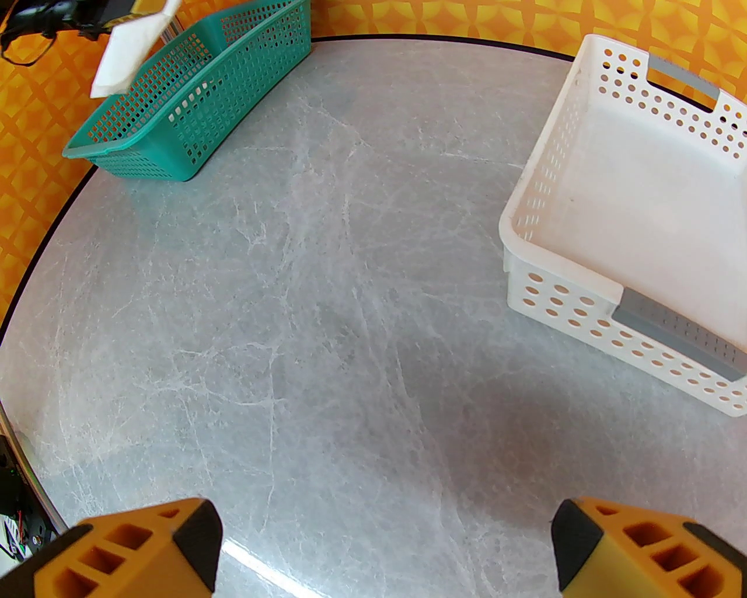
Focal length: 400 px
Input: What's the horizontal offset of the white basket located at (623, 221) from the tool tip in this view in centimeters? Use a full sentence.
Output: For the fingers to line up with the white basket located at (623, 221), the hand should shift 18.3 centimeters to the right.
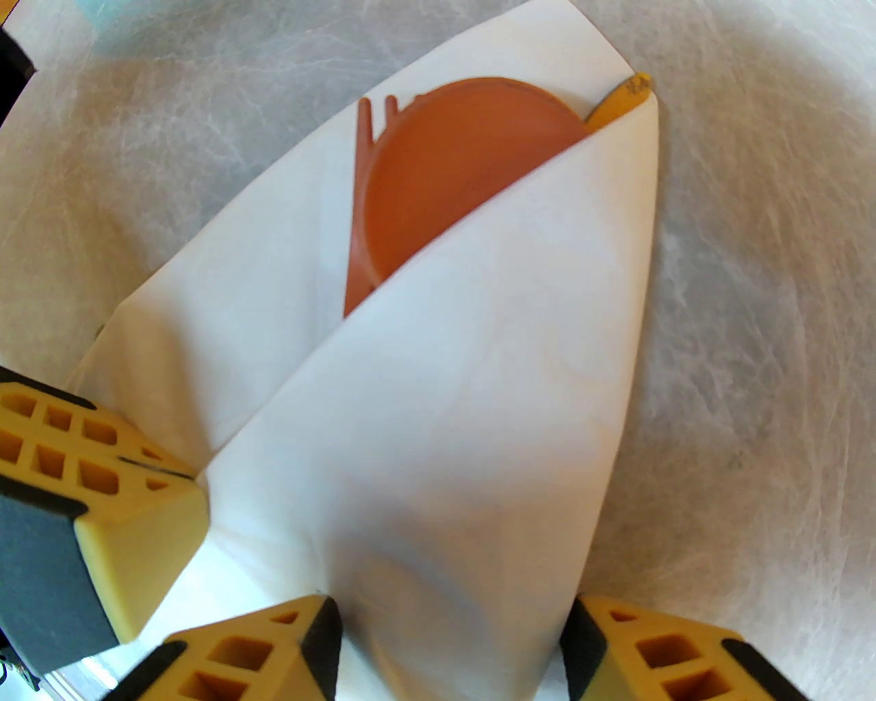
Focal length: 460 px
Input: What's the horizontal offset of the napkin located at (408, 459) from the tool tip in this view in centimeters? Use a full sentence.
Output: For the fingers to line up with the napkin, the hand should shift 0.8 centimeters to the left.
